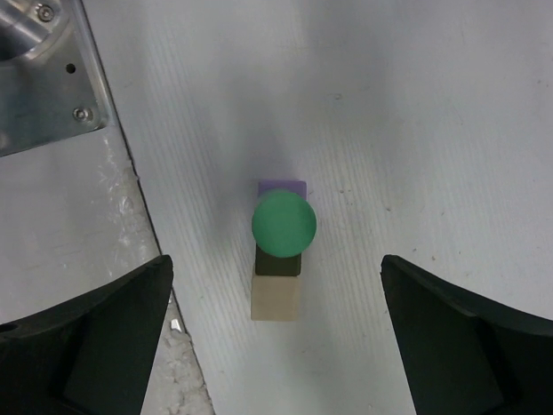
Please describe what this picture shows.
The picture shows a pale work surface viewed from above, with a round green object and purple, dark and tan blocks in a row between two black gripper fingers, and a metal plate in the upper left corner.
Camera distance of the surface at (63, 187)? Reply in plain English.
Around 23.0 cm.
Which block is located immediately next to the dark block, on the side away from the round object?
The tan block is immediately next to the dark block on that side.
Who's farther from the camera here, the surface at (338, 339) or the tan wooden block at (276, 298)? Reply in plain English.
Looks like the surface at (338, 339).
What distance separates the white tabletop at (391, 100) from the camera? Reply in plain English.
I'd say 24.1 cm.
